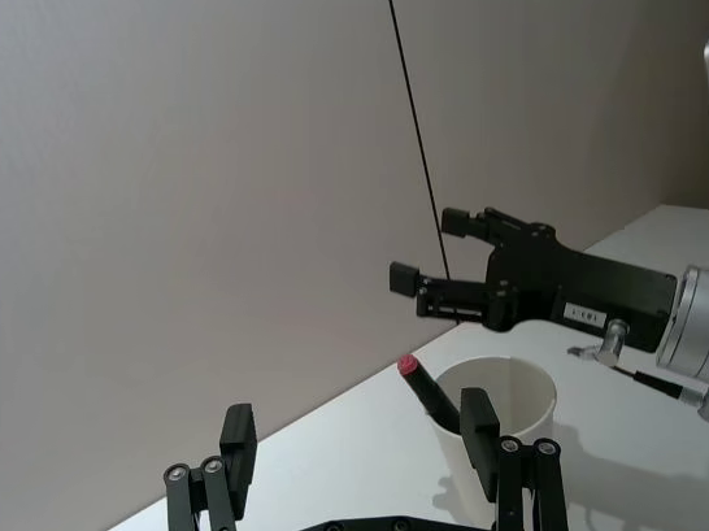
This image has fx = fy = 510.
Along the optical axis, the spot at pixel (525, 334) lies beyond the spot at pixel (51, 60) by 225mm.
Along the optical axis, the spot at pixel (74, 527) lies beyond the spot at pixel (52, 234) by 63mm.
Along the optical axis, the spot at pixel (704, 122) lies beyond the spot at pixel (447, 333) by 191mm.
From the viewpoint of this photo, the spot at pixel (640, 131) is 749mm away.
Taking depth into account, the spot at pixel (51, 60) and the spot at pixel (447, 333) are 496mm apart.
